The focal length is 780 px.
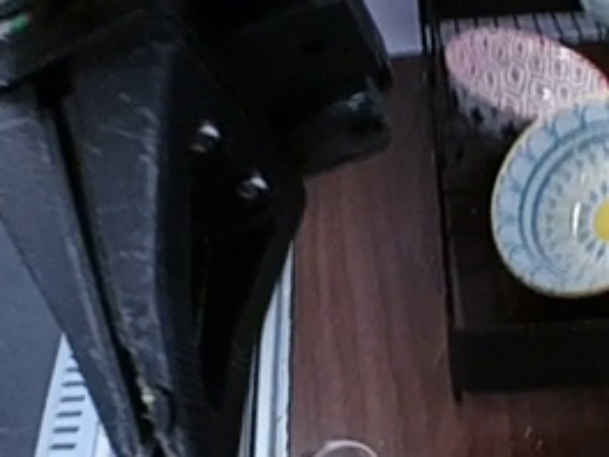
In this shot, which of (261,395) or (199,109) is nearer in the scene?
(199,109)

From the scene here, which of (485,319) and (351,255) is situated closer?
(485,319)

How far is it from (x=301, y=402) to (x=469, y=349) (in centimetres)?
11.4

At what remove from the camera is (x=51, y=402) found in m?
0.47

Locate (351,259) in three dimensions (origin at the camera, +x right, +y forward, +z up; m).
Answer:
(0.031, 0.507, -0.020)

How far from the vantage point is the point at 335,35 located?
15.6cm

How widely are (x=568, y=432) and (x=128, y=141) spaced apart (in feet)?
1.11

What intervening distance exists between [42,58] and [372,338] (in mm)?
352

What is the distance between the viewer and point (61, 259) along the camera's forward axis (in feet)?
0.42

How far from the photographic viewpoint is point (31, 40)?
138mm

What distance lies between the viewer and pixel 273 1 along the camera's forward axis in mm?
147

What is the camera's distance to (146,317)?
0.12 metres

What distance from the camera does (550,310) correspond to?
0.44 metres

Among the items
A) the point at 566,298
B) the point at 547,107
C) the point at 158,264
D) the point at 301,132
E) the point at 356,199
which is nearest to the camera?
the point at 158,264

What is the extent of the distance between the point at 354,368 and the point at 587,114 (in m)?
0.20

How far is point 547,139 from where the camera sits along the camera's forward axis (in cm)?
45.3

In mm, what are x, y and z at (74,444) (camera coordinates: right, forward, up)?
(-139, 443, -126)

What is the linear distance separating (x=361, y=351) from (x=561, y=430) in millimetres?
126

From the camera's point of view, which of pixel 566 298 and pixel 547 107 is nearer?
pixel 566 298

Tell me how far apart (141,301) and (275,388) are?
0.33 metres

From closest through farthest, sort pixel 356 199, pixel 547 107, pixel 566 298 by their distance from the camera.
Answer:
pixel 566 298 < pixel 547 107 < pixel 356 199

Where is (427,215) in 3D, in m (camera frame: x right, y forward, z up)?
(0.083, 0.522, 0.009)

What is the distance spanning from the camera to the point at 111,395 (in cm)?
12.6
